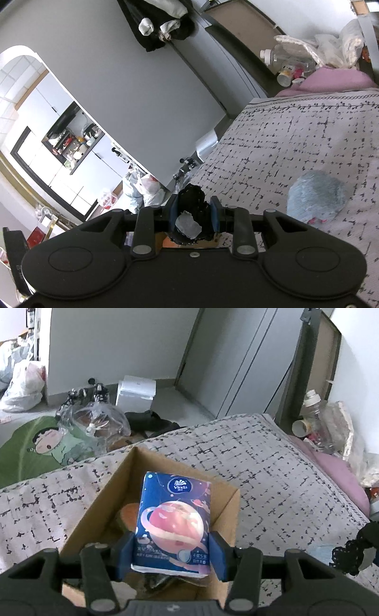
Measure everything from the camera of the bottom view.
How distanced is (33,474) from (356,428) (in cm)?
136.4

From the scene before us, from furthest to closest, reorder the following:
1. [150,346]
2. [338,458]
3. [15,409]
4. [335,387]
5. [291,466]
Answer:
[150,346]
[15,409]
[335,387]
[338,458]
[291,466]

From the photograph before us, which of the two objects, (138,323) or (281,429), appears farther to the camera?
(138,323)

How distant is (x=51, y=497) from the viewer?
0.289 meters

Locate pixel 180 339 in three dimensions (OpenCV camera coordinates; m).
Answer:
(-0.043, -0.790, 1.382)

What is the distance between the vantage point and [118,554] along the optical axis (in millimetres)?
94

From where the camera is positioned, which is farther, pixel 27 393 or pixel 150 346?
pixel 150 346

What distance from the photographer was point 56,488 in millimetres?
303

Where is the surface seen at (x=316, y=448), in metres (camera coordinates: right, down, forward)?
(0.427, -0.053, 0.712)

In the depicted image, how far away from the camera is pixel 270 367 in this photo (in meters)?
1.095

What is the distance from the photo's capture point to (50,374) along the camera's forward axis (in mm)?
989

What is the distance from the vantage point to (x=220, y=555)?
104mm

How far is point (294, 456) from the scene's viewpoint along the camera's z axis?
1.818 feet

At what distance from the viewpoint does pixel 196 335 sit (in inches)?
54.00

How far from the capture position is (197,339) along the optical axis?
138.3cm

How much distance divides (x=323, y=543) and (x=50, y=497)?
1.611 feet

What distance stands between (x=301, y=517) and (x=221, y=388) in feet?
3.559

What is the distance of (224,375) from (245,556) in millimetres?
1363

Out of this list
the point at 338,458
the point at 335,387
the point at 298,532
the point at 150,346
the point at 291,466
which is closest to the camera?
the point at 298,532

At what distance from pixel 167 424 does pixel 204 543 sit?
42.96 inches

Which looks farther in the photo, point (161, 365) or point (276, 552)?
point (161, 365)

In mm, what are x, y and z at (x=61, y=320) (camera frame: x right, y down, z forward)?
(-569, -671, 823)

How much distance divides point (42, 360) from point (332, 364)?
1.409 meters
